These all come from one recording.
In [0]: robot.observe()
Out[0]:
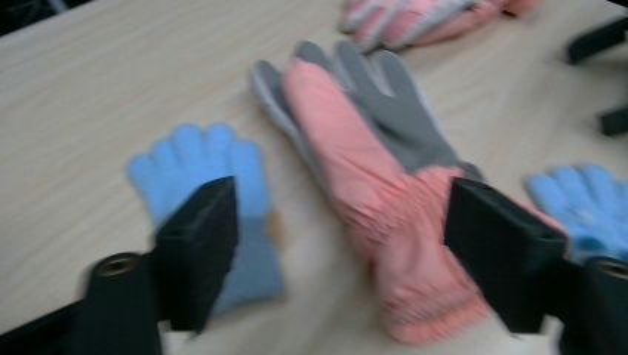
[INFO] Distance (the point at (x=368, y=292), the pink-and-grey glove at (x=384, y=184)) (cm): 6.1
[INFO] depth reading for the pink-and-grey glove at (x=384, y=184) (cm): 16.3
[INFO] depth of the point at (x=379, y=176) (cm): 16.5
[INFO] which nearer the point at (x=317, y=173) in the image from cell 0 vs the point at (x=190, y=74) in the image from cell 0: point at (x=317, y=173) in the image from cell 0
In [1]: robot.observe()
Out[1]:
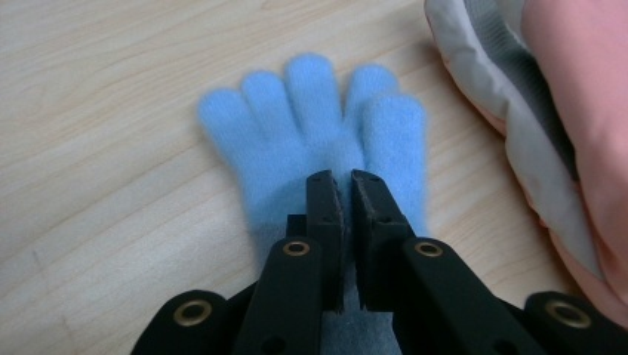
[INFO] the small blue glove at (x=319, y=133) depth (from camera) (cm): 11.2
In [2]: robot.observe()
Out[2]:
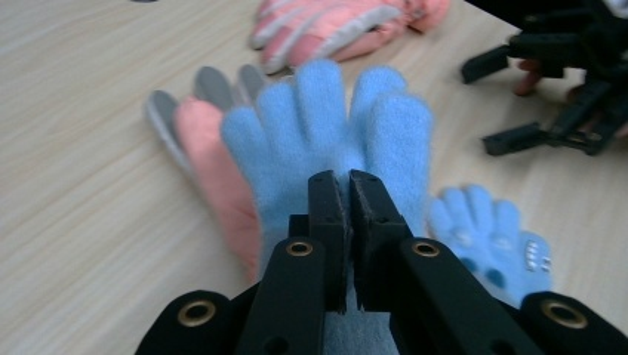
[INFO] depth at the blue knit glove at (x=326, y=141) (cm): 12.8
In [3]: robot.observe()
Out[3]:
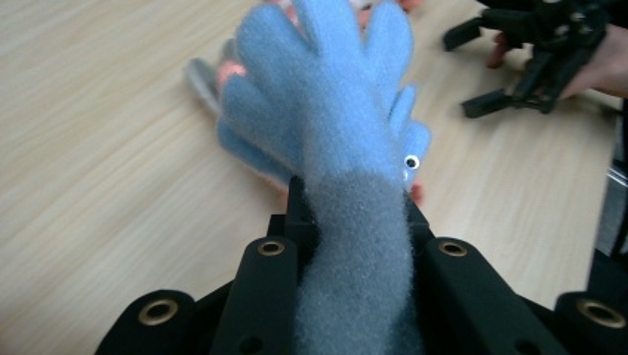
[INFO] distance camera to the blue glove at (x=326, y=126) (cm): 8.9
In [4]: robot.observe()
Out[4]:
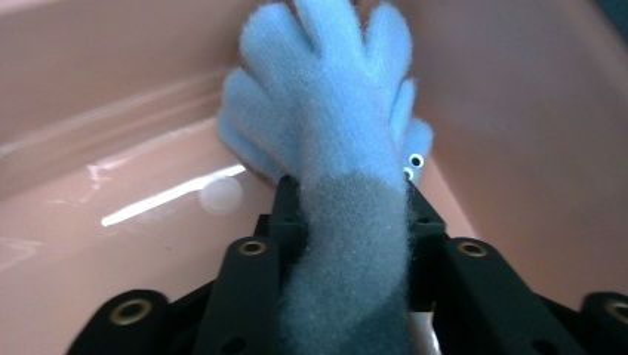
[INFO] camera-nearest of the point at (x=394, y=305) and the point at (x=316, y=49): point at (x=394, y=305)
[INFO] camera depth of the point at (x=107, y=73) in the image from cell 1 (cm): 13.7
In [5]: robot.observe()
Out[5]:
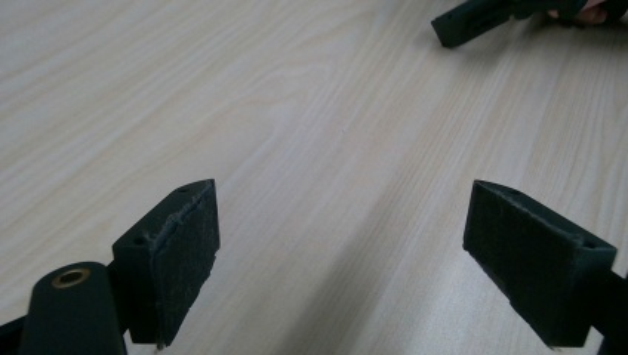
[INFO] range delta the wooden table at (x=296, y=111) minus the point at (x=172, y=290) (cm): 11.0
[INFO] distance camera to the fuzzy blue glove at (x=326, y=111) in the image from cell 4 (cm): 8.7
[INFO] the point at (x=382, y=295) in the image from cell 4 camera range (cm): 6.9
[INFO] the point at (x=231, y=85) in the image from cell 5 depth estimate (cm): 18.5
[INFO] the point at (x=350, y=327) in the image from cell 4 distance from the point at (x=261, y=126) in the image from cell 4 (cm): 6.3
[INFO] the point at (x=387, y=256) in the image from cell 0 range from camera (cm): 14.2
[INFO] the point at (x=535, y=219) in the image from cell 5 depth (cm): 7.1
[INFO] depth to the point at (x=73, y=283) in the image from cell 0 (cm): 17.7
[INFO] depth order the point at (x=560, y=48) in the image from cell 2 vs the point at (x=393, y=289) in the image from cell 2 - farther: point at (x=560, y=48) in the image from cell 2
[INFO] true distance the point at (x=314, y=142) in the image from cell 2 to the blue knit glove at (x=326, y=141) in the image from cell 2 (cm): 0.5
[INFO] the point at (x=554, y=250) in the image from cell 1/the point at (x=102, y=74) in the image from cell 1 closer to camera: point at (x=554, y=250) in the image from cell 1
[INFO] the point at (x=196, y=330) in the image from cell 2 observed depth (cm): 5.3
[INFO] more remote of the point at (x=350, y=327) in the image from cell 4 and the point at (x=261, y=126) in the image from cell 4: point at (x=261, y=126) in the image from cell 4
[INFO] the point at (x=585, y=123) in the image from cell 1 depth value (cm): 8.7
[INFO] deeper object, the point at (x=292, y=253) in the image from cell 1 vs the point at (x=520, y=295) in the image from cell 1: point at (x=520, y=295) in the image from cell 1
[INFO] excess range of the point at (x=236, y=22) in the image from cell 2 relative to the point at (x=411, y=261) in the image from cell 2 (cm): 24.2
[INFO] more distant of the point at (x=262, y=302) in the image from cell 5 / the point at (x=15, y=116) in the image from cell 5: point at (x=15, y=116) in the image from cell 5
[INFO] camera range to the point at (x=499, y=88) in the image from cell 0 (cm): 26.7
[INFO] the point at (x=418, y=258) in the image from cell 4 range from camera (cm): 7.7
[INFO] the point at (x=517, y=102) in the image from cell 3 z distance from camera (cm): 28.9
